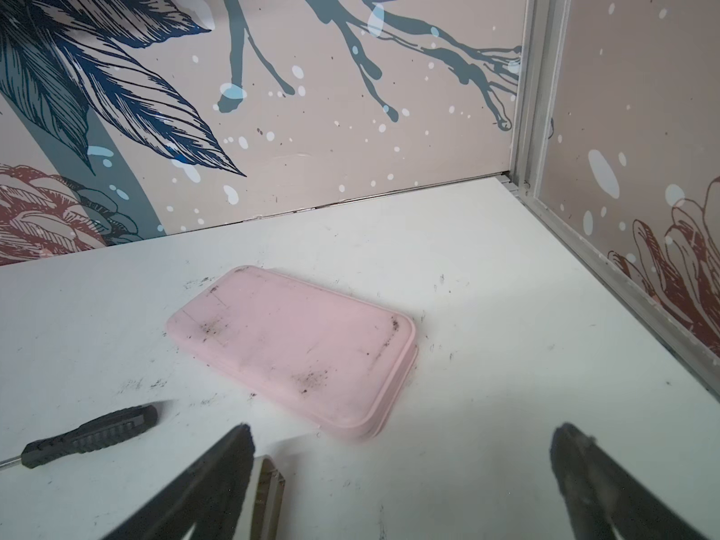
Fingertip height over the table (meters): 0.102
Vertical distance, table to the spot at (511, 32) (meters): 0.164
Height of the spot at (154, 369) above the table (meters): 0.000
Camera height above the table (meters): 0.200
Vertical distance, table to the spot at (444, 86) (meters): 0.116
